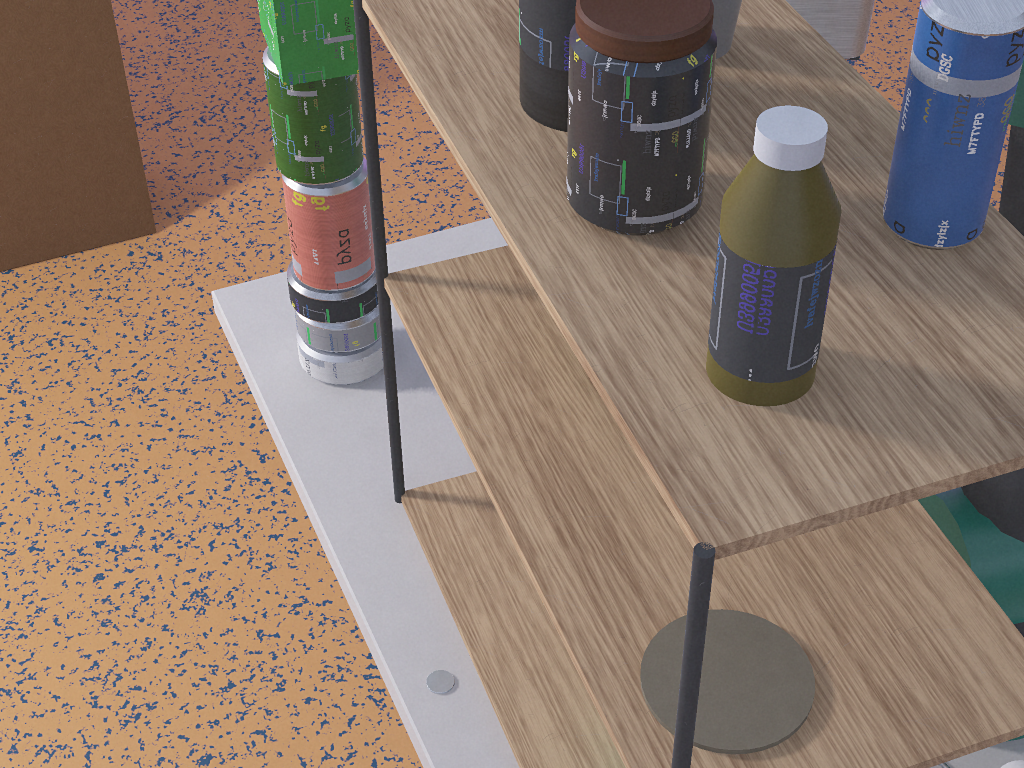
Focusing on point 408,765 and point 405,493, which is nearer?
point 405,493

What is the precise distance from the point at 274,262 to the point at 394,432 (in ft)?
5.747

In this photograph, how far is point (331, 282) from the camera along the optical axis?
4.605 feet

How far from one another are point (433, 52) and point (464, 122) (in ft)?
0.265

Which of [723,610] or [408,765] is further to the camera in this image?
[408,765]

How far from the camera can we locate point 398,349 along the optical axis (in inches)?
59.73

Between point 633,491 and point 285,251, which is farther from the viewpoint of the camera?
point 285,251

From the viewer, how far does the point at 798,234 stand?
0.689m

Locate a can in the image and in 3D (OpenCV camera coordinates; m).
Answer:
[314, 127], at (-0.160, -0.208, 1.301)

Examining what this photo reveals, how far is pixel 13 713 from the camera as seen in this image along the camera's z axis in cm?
225.8

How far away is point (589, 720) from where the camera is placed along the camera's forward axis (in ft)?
3.916

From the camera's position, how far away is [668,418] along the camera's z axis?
0.750m

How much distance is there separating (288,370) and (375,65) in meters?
2.139

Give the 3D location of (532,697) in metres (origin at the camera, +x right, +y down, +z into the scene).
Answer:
(0.015, 0.236, 1.209)

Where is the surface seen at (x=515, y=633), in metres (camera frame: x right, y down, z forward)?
(0.003, 0.195, 1.254)

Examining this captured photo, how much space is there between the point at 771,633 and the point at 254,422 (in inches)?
72.38

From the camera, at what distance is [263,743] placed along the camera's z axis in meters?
2.218

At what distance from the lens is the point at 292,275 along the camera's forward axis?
1432mm

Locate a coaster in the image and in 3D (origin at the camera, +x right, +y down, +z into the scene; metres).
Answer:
(735, 683), at (0.128, 0.172, 0.922)
